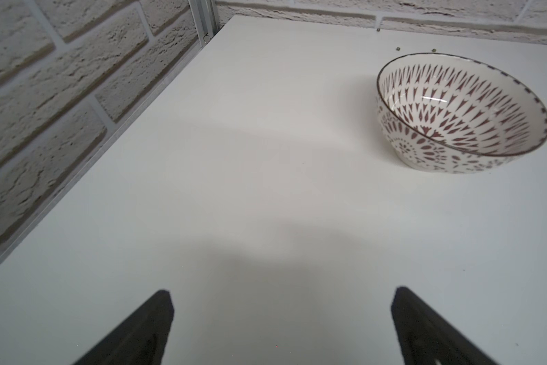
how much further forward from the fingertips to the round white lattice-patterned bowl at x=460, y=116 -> ~5.8 inches.
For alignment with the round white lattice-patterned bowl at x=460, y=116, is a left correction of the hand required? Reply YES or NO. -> NO.
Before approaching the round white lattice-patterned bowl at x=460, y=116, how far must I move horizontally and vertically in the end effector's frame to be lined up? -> 6.4 inches right / 1.1 inches up.
